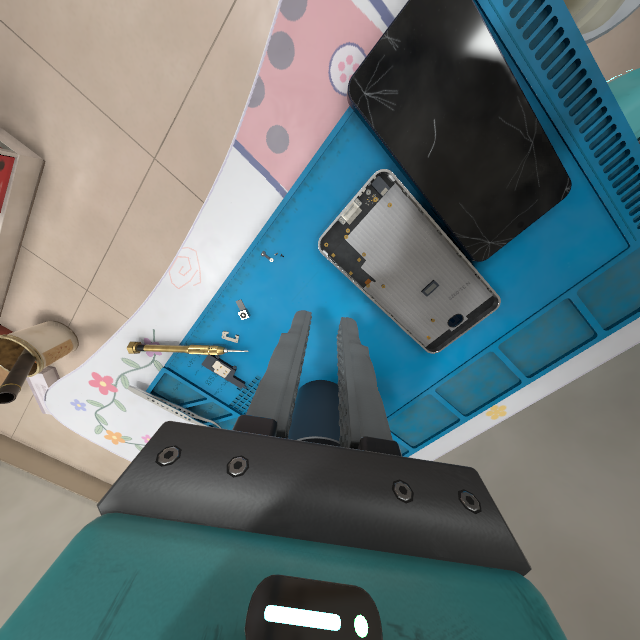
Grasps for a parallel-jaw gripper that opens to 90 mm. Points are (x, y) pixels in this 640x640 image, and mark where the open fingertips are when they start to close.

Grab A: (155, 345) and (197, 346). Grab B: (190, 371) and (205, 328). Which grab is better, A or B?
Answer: B

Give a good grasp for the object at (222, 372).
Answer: [[191, 369], [201, 331]]

